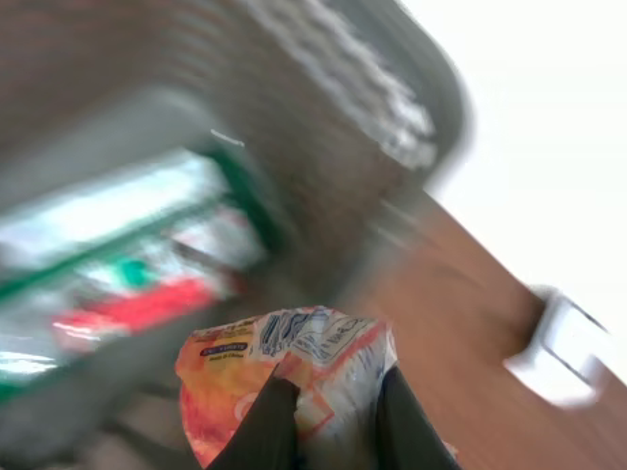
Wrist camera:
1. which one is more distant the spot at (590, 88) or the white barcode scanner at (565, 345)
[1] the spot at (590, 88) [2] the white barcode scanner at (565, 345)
2
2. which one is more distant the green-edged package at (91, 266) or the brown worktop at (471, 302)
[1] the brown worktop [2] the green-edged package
1
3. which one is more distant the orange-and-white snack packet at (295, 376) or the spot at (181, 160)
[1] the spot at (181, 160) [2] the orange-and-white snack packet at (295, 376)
1
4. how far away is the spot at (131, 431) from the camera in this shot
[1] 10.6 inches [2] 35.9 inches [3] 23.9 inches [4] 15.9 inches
4
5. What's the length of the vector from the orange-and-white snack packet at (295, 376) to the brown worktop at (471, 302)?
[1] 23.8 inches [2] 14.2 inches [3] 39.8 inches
1
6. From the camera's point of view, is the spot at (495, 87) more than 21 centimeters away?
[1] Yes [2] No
1
